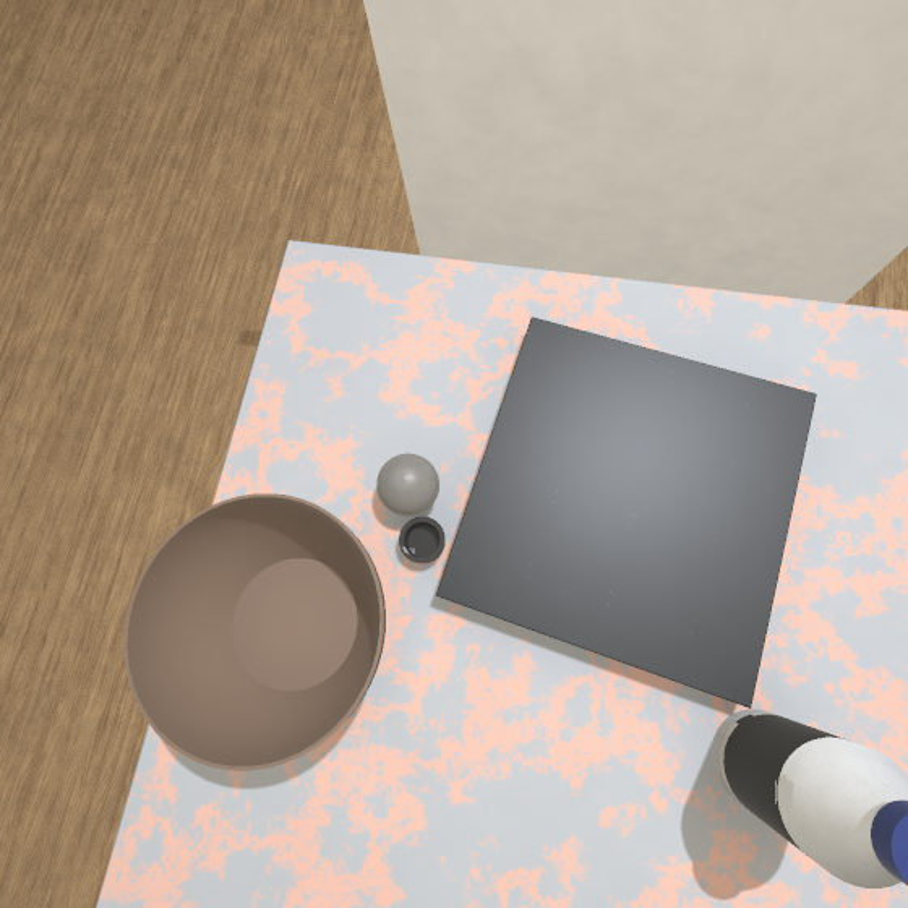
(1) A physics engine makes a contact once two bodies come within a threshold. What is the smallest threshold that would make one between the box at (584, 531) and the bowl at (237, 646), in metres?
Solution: 0.038 m
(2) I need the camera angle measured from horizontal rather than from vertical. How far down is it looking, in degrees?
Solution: 74°
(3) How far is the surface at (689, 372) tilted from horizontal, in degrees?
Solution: 0°
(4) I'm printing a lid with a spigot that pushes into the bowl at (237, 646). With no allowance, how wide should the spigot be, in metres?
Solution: 0.151 m
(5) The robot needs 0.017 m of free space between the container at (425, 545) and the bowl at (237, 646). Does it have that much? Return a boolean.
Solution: true
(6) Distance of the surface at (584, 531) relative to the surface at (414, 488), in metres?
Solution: 0.118 m
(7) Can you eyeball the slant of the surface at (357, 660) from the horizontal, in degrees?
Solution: 57°
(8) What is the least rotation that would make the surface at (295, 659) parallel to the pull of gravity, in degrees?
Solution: 90°
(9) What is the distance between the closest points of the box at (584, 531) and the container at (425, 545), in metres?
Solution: 0.006 m
